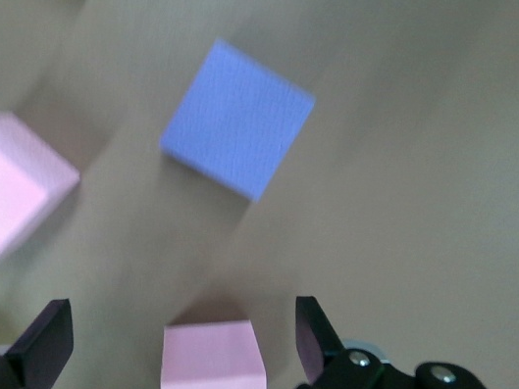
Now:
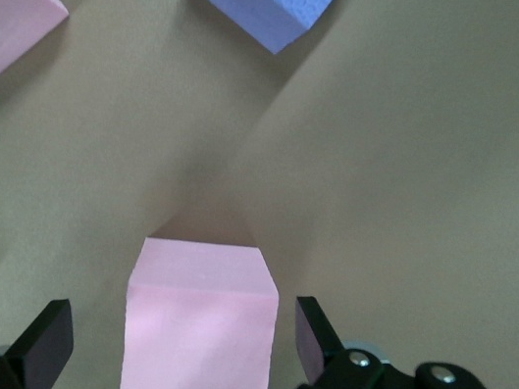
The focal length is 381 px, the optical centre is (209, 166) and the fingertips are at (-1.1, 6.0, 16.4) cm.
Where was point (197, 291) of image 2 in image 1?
[209, 385]
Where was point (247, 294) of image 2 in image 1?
[244, 377]
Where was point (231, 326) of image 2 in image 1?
out of view
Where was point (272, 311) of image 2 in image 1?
[262, 388]
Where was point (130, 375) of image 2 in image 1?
out of view
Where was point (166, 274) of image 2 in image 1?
[184, 368]
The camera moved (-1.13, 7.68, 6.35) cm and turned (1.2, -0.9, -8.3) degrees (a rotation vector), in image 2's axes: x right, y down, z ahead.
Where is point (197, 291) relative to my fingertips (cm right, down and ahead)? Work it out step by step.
Same point in image 1: (209, 385)
Lens distortion: small
With the camera's turn undone = (209, 385) rotated by (-1.2, 0.9, 8.3) degrees = (182, 394)
Disparity in y = 394 - 291 = 103 px
Pixels from centre = 394 - 166 = 228 px
Depth = (focal length * move down - pixels from centre * move ahead) / disparity = (381 * 7.68 - 228 * 6.35) / 103 = (2926.08 - 1447.8) / 103 = 1478.28 / 103 = 14.4 cm
Right of the camera = (x - centre x) * depth / focal length = (197 - 209) * 14.4 / 381 = -0.5 cm
Down from the camera = (y - centre y) * depth / focal length = (291 - 166) * 14.4 / 381 = 4.7 cm
From the fingertips = (right, down, depth) - fingertips = (-0.5, 4.7, 14.4) - (-1.1, 6.0, 16.4) = (0.6, -1.3, -2.0) cm
If I closed now, would that point be between the fingertips? maybe
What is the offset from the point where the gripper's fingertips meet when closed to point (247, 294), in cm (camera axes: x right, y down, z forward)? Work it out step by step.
Same point in image 1: (244, 377)
Lens distortion: small
With the camera's turn undone = (244, 377) rotated by (-1.2, 0.9, 8.3) degrees = (219, 391)
Disparity in y = 391 - 294 = 97 px
Pixels from centre = 391 - 166 = 225 px
Depth = (focal length * move down - pixels from centre * move ahead) / disparity = (381 * 7.68 - 225 * 6.35) / 97 = (2926.08 - 1428.75) / 97 = 1497.33 / 97 = 15.4 cm
Right of the camera = (x - centre x) * depth / focal length = (247 - 209) * 15.4 / 381 = 1.5 cm
Down from the camera = (y - centre y) * depth / focal length = (294 - 166) * 15.4 / 381 = 5.2 cm
From the fingertips = (right, down, depth) - fingertips = (1.5, 5.2, 15.4) - (-1.1, 6.0, 16.4) = (2.6, -0.8, -1.0) cm
If I closed now, would that point be between the fingertips? maybe
